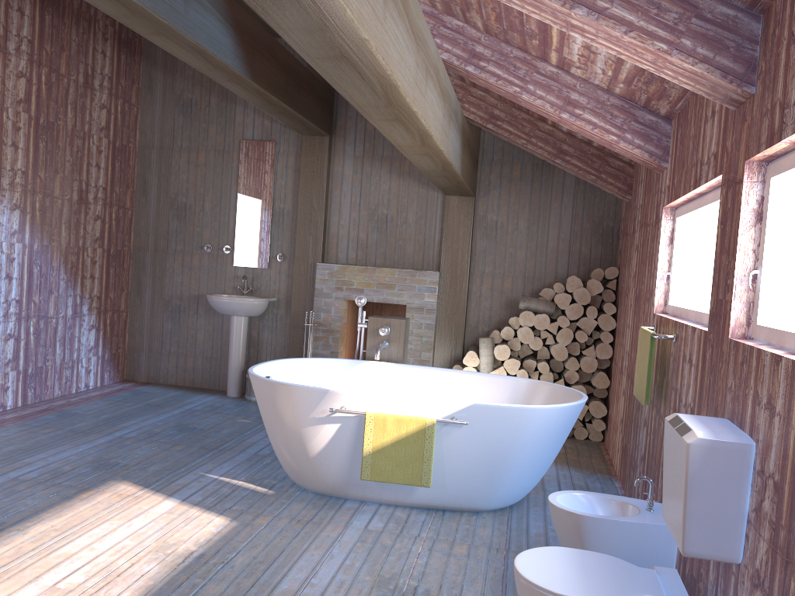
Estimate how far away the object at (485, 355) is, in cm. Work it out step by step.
Edges: (486, 337), (486, 373)
Physical size ~ 29.8 cm
Size in pixels = 373 - 337 = 36 px
Focal length ~ 690 px
Distance from the camera = focal length * physical size / size in pixels = 690 * 29.8 / 36 = 571.2 cm
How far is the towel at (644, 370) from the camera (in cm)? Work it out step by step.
Edges: (648, 326), (641, 403)
Physical size ~ 38.6 cm
Size in pixels = sqrt((648 - 641)**2 + (403 - 326)**2) = 77 px
Distance from the camera = focal length * physical size / size in pixels = 690 * 38.6 / 77 = 345.9 cm
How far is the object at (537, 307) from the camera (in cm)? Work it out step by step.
Edges: (519, 301), (556, 308)
Physical size ~ 31.0 cm
Size in pixels = sqrt((556 - 519)**2 + (308 - 301)**2) = 38 px
Distance from the camera = focal length * physical size / size in pixels = 690 * 31.0 / 38 = 562.9 cm
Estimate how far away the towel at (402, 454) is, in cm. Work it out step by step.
Edges: (363, 446), (433, 453)
Physical size ~ 36.6 cm
Size in pixels = sqrt((433 - 363)**2 + (453 - 446)**2) = 70 px
Distance from the camera = focal length * physical size / size in pixels = 690 * 36.6 / 70 = 360.8 cm
